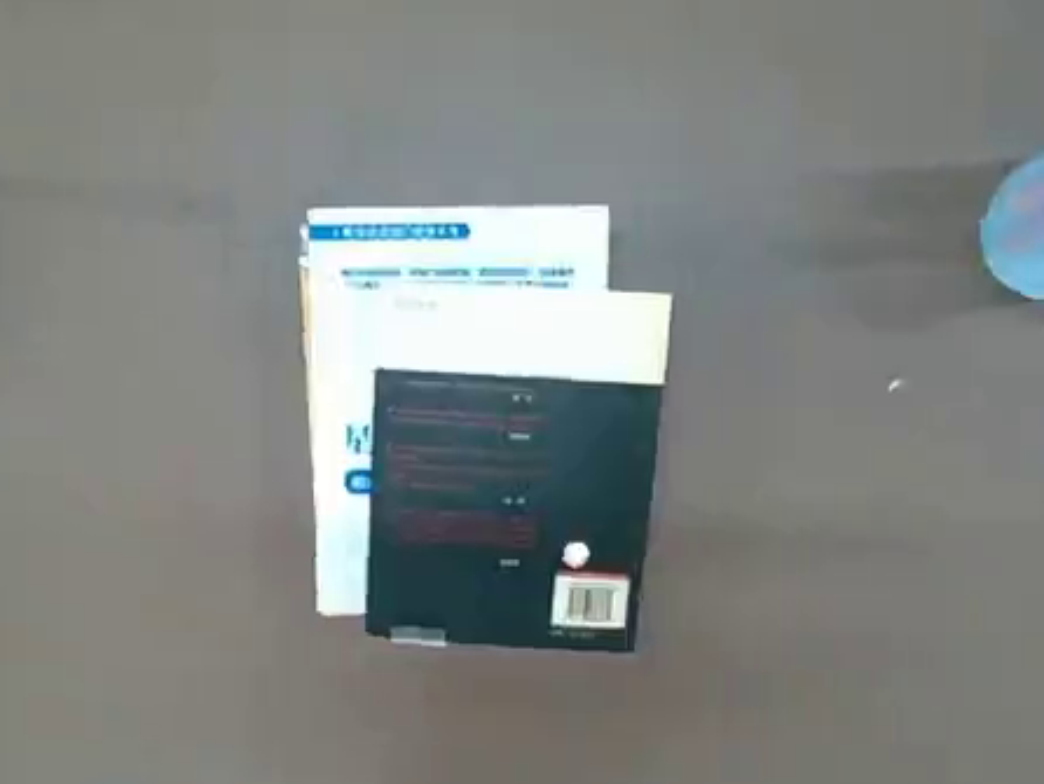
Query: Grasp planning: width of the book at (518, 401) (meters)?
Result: 0.16 m
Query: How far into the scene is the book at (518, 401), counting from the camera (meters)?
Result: 0.51 m or so.
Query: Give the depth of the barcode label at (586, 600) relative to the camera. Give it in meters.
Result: 0.53 m.
